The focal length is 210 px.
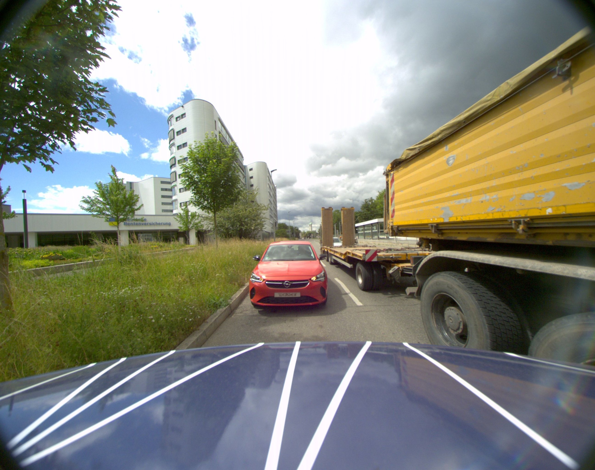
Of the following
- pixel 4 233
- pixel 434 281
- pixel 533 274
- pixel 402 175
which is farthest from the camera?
pixel 4 233

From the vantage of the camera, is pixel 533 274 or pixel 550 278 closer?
pixel 550 278

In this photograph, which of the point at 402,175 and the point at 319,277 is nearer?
the point at 402,175

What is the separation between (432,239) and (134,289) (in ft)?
20.7

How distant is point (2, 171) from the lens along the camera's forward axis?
3.18 metres

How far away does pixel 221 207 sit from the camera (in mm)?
10677

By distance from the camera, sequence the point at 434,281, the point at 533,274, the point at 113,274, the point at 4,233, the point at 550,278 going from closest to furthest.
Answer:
the point at 550,278 < the point at 533,274 < the point at 434,281 < the point at 113,274 < the point at 4,233

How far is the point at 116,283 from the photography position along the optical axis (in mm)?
5184

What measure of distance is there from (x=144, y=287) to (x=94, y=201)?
16.6 metres

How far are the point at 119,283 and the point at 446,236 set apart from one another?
22.7 ft

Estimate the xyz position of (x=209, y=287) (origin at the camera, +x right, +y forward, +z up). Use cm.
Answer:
(-246, 574, -137)

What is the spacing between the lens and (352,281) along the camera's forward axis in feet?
25.1

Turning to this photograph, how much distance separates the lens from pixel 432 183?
236cm

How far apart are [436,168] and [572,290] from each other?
1.46 metres

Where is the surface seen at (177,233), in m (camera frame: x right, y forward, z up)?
(-26.59, 45.80, 0.79)

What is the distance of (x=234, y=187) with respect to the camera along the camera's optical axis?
11.3 m

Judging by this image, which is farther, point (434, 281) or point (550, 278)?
point (434, 281)

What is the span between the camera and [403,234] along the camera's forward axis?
3.11 meters

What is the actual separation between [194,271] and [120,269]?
2221mm

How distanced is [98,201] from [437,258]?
2100cm

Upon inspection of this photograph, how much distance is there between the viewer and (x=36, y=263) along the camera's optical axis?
1029 centimetres

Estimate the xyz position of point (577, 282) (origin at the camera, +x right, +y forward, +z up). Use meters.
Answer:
(2.08, 1.55, -0.34)

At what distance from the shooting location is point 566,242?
1.22 m
